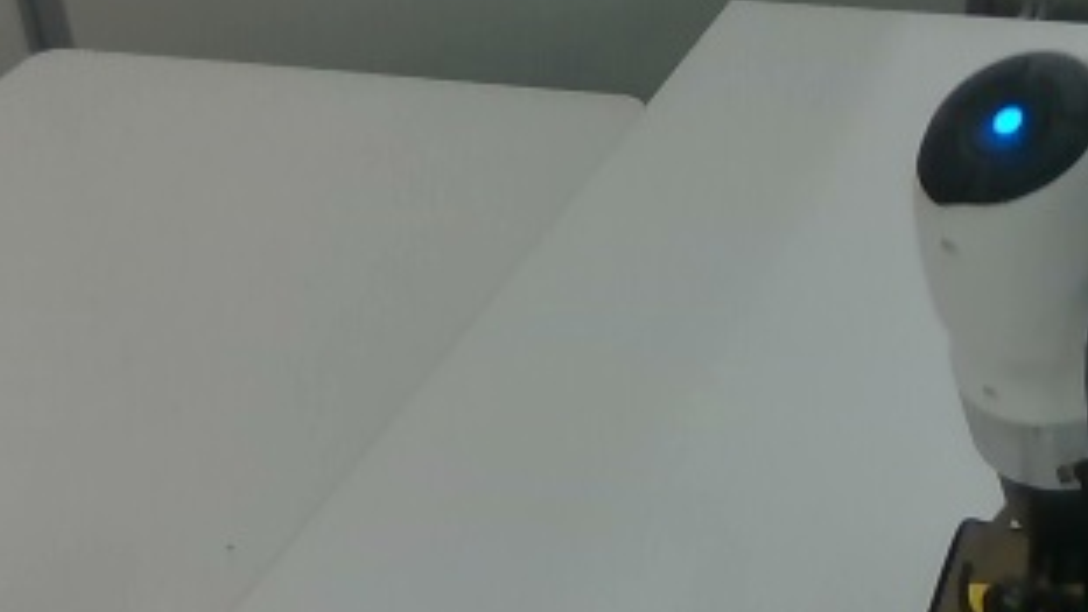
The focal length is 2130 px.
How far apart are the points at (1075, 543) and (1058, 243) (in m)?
0.200
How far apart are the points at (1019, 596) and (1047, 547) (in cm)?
2.5
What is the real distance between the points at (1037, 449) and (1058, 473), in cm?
1.9
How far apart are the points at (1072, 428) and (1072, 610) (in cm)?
14.9
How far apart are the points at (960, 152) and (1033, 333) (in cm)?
7.7
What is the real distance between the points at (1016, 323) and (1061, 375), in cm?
4.1
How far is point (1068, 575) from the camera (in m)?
0.960
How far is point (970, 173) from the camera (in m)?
0.771
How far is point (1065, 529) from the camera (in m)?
0.929
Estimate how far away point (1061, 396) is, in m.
0.843
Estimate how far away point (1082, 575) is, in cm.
97.1
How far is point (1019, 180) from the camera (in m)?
0.760
